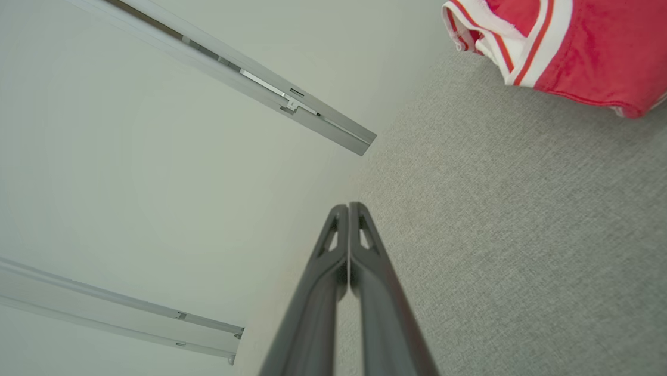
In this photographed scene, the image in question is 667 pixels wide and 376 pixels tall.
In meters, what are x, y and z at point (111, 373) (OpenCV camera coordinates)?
(-0.822, 0.688, 1.061)

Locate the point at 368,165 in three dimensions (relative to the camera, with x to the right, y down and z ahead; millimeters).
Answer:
(53, -32, 429)

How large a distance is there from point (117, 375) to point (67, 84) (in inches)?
40.58

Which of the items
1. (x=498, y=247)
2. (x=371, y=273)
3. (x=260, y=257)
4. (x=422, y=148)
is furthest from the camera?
(x=260, y=257)

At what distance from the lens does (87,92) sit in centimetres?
70.1

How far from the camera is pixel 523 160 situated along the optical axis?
0.20 metres

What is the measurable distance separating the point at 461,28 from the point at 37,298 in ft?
4.97

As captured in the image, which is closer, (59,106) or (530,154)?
(530,154)

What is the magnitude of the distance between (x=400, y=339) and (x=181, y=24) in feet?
2.50

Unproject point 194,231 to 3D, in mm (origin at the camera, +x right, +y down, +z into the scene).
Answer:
(-451, 144, 961)

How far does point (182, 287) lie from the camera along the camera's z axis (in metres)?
1.12

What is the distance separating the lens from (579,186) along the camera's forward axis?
16.0 cm

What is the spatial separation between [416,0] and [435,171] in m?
0.51

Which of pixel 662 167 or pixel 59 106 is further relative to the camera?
pixel 59 106

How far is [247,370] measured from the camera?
0.53 metres

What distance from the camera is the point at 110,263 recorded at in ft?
3.39

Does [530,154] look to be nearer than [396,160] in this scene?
Yes

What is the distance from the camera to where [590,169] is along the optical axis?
158 millimetres

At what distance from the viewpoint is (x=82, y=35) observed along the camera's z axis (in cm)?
63.0

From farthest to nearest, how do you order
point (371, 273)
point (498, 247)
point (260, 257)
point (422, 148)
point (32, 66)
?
point (260, 257) → point (32, 66) → point (422, 148) → point (498, 247) → point (371, 273)

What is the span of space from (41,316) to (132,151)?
0.76 metres

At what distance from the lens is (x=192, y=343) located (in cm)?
119.3

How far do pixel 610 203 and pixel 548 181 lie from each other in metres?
0.04
